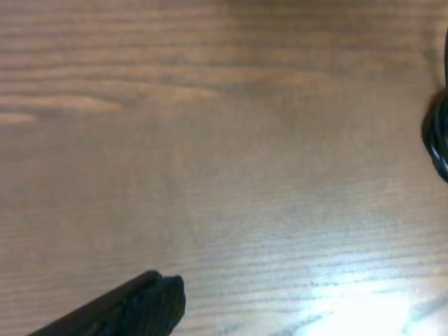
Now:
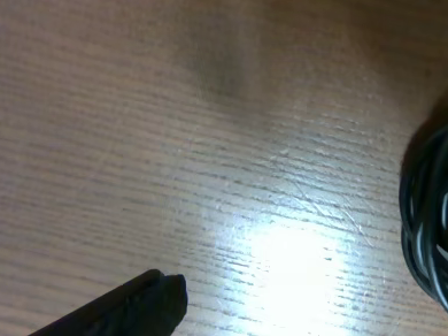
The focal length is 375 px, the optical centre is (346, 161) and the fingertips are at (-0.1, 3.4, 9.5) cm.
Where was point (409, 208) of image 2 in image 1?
[433, 153]
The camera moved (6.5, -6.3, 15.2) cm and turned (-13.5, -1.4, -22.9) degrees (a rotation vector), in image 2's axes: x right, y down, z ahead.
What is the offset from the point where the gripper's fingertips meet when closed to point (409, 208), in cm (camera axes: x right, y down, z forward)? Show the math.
In image 1: (433, 153)
Lens distortion: small
With the camera's turn undone = (433, 153) rotated by (13.5, 1.4, 22.9) degrees = (458, 103)
Disparity in y = 103 - 208 = -105 px
Pixels from centre = 103 - 161 = -58 px
Depth = (focal length × move down - pixels from centre × move ahead) / disparity = (375 × (-6.3) - (-58) × 15.2) / (-105) = (-2362.5 - (-881.6)) / (-105) = -1480.9 / (-105) = 14.1 cm
Right of the camera = (x - centre x) × depth / focal length = (409 - 346) × 14.1 / 375 = 2.4 cm
Down from the camera = (y - centre y) × depth / focal length = (208 - 161) × 14.1 / 375 = 1.8 cm
From the fingertips = (right, down, depth) - fingertips = (2.4, 1.8, 14.1) - (-0.1, 3.4, 9.5) = (2.5, -1.6, 4.6) cm
Is that point where the fingertips would close? no
